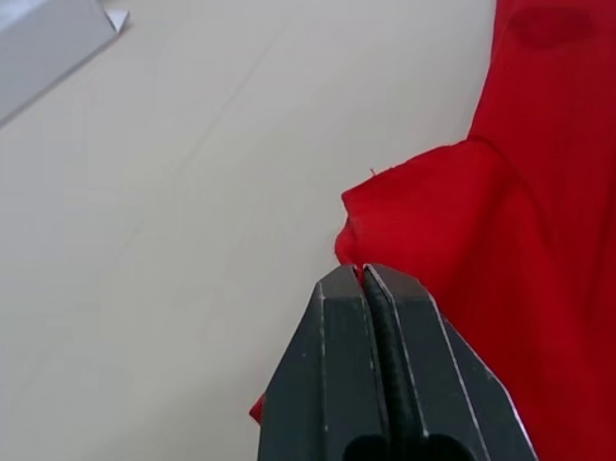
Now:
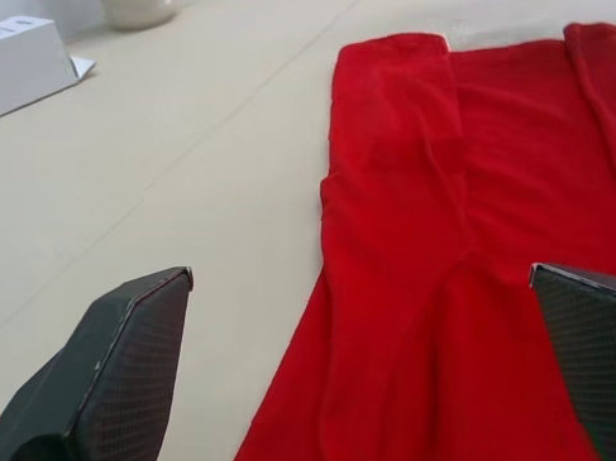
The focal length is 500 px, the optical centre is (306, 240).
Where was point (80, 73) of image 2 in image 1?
[117, 26]
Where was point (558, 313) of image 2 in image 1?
on the gripper
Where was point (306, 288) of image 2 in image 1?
hidden
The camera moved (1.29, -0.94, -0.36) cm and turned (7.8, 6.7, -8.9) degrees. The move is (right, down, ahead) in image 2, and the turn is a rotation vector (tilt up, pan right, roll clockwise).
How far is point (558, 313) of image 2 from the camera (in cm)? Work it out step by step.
Same point in image 1: it moves with the camera, so can't triangulate
Estimated depth ~ 9.0 cm
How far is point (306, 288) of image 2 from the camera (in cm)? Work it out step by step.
Same point in image 1: hidden, so can't triangulate
Estimated depth ~ 23.7 cm
